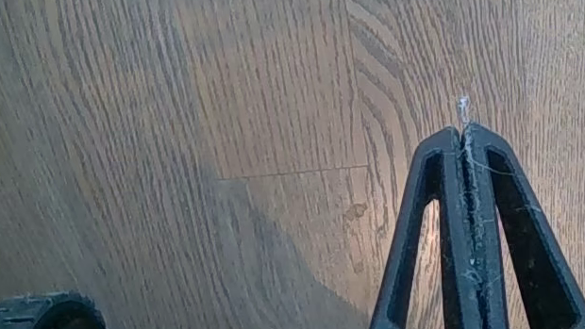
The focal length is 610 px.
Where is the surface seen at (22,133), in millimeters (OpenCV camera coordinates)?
(-206, -24, 525)

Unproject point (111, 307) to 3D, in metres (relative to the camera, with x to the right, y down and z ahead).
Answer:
(-0.156, 0.129, 0.580)

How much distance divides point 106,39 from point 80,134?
3.25 inches

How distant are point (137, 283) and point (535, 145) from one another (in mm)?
360

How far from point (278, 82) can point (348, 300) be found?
0.201 m

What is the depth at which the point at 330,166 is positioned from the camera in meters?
0.484

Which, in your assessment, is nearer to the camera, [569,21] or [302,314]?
[569,21]

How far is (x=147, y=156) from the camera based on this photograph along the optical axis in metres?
0.513

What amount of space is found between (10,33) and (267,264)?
26.0cm

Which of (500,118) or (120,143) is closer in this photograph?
(500,118)

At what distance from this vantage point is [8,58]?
50.1 cm

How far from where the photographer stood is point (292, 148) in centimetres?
48.5

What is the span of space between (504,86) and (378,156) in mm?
111

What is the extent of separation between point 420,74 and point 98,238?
30.6cm

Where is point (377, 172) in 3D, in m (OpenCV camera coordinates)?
(0.068, 0.007, 0.479)

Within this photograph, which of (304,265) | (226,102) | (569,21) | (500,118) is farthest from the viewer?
(304,265)

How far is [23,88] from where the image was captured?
508mm

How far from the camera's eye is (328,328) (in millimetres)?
547

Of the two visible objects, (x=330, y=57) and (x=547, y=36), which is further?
(x=330, y=57)

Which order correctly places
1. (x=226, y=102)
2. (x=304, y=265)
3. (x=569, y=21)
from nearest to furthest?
(x=569, y=21), (x=226, y=102), (x=304, y=265)

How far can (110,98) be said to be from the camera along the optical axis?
0.498 m

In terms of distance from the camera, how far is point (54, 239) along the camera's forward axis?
1.840 feet

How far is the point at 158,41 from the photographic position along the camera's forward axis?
473mm
